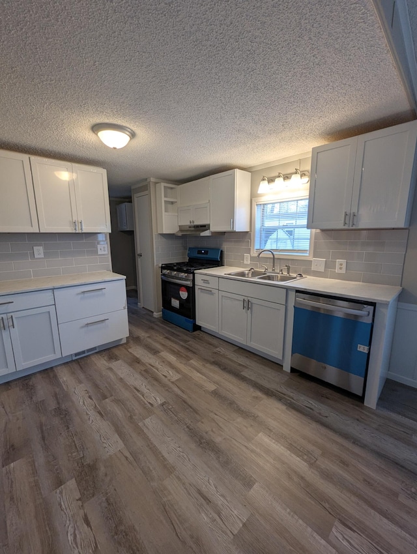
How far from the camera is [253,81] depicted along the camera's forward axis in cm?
136

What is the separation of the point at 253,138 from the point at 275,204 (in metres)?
0.97

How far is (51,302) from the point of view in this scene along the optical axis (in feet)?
7.63

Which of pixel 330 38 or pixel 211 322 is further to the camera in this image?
pixel 211 322

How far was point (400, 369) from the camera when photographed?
7.11ft

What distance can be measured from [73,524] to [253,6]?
2.45 m

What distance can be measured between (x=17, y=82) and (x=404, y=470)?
10.6ft

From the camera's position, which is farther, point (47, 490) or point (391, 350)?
point (391, 350)

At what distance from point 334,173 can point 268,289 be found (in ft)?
4.07

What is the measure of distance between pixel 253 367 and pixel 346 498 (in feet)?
4.08

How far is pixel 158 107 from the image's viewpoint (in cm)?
162

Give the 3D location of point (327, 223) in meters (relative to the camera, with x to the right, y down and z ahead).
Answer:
(1.15, -0.52, 2.20)

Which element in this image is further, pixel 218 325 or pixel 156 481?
pixel 218 325

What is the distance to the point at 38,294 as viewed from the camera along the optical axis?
224 cm

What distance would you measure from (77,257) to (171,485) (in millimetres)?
2719

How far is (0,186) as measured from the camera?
2240 millimetres

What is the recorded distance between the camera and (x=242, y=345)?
283cm

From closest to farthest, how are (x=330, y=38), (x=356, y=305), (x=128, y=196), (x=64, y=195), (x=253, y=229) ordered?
(x=330, y=38) < (x=356, y=305) < (x=64, y=195) < (x=253, y=229) < (x=128, y=196)

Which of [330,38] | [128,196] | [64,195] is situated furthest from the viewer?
[128,196]

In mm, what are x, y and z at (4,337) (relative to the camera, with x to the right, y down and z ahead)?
(-1886, 562, 2109)

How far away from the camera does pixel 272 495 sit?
1237 millimetres

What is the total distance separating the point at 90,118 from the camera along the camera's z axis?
1756 millimetres

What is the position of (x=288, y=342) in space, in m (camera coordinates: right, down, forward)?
(0.80, 0.65, 2.28)
